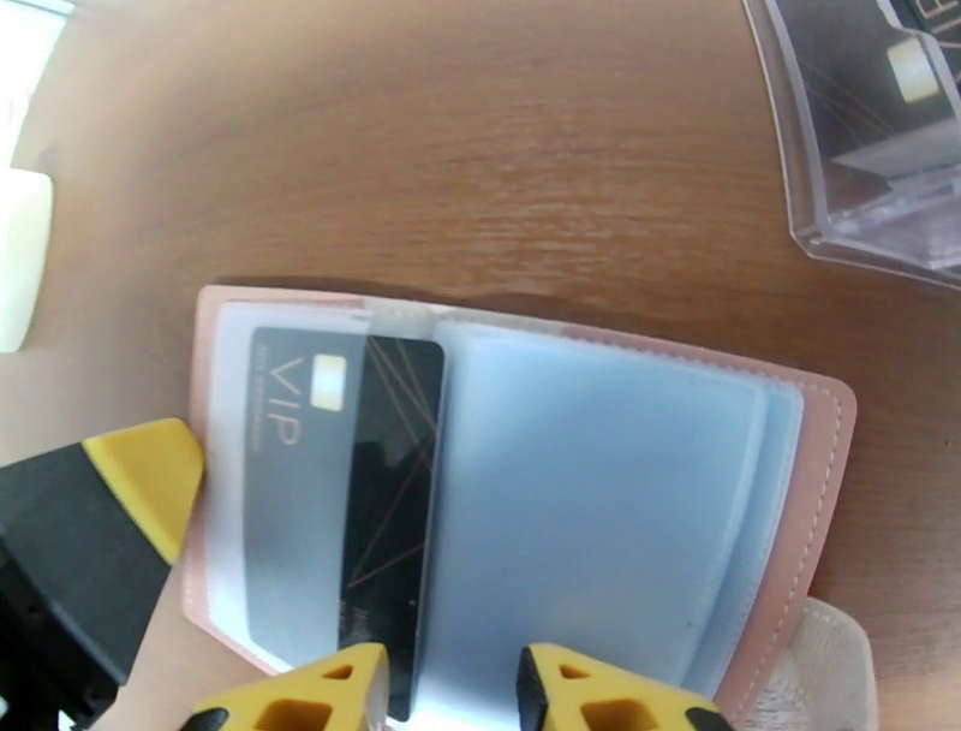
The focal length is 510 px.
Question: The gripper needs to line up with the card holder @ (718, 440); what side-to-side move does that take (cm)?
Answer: 4.2 cm to the right, roughly.

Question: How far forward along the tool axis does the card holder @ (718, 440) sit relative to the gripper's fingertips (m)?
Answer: 0.012 m in the pointing direction.

